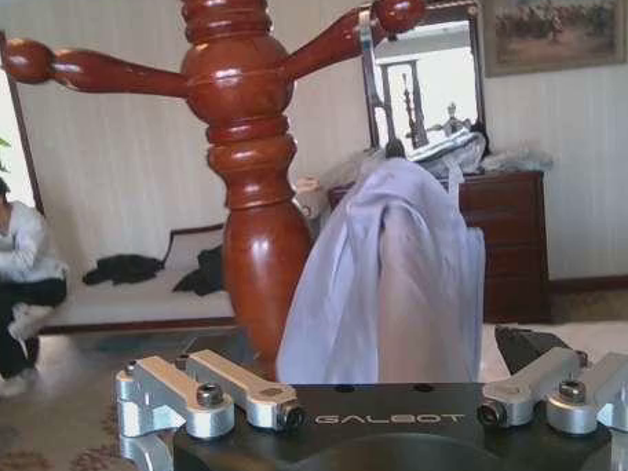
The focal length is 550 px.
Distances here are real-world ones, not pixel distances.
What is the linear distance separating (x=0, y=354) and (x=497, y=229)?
291.0cm

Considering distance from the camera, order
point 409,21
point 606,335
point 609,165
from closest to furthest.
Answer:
1. point 409,21
2. point 606,335
3. point 609,165

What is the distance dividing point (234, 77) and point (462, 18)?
3132 mm

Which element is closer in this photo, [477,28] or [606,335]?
[606,335]

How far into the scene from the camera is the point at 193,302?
3.11 meters

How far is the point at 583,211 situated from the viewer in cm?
331.5

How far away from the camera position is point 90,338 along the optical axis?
3.79 meters

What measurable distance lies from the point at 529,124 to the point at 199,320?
2.29 metres

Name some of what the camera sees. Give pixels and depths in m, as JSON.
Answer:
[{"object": "reddish-brown turned wooden coat stand", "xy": [233, 109], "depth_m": 0.402}]

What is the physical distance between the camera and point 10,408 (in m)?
2.96

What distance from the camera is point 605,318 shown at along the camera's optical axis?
3.00 metres

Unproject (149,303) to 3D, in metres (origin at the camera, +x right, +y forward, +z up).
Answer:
(-0.943, 3.195, -0.390)

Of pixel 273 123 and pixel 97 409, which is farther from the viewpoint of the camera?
pixel 97 409

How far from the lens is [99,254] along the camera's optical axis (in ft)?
13.16

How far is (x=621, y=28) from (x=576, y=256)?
1.41m

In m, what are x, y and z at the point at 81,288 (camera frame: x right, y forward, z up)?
(-1.486, 3.576, -0.338)

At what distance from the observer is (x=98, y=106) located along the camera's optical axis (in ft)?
12.27

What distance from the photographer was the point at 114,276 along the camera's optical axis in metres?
3.70
